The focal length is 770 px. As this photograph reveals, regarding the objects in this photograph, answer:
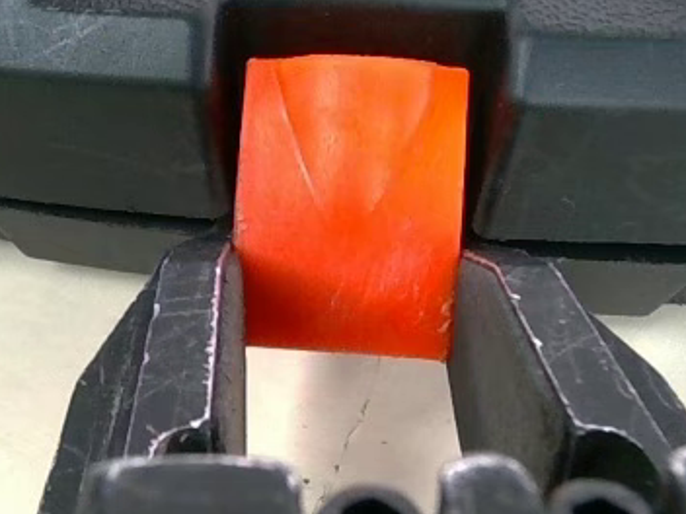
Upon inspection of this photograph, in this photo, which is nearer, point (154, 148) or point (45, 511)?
point (45, 511)

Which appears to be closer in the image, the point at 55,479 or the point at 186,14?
the point at 55,479

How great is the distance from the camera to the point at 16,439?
129mm

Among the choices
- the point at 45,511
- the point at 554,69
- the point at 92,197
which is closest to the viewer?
the point at 45,511

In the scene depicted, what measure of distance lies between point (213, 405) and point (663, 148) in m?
0.061

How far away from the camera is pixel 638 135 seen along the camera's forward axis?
9.1 cm

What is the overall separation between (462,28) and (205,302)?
4.5 centimetres

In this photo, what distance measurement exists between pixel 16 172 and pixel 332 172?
0.048m

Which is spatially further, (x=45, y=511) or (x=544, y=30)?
(x=544, y=30)

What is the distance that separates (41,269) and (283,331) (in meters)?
0.072

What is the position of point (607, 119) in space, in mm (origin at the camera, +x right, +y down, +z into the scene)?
(29, -16, 89)

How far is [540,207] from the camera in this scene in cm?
10.1

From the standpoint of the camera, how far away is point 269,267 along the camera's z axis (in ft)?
0.306

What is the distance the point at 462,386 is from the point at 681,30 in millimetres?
48

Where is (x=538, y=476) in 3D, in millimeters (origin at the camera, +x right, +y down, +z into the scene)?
(17, 19, 70)

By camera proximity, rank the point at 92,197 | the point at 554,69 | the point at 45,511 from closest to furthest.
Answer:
the point at 45,511
the point at 554,69
the point at 92,197

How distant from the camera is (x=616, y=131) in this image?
90 mm

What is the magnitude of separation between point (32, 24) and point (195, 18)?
0.020 metres

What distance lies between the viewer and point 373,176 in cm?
9.2

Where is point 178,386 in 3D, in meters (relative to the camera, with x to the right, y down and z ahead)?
(-0.014, 0.011, 0.067)

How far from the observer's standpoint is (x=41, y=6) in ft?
0.299

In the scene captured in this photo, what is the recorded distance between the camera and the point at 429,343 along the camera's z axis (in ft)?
0.313

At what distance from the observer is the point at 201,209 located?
0.107 m
